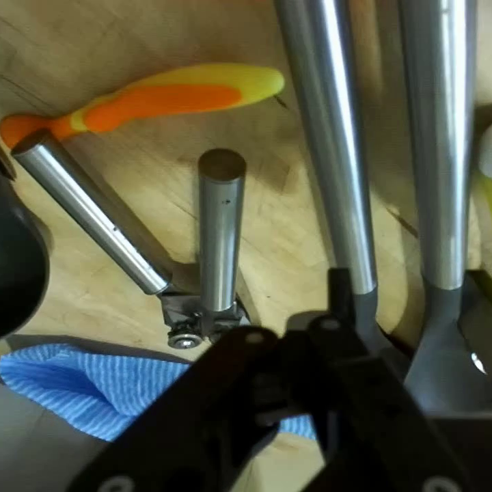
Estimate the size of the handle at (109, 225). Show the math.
Real size ≈ 10.1 cm
Opposite edges: (25, 138), (168, 286)
Size in pixels = √((168 - 25)² + (286 - 138)²) = 206 px
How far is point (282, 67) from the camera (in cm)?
18.5
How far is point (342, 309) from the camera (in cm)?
13.7
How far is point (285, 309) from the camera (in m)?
0.323
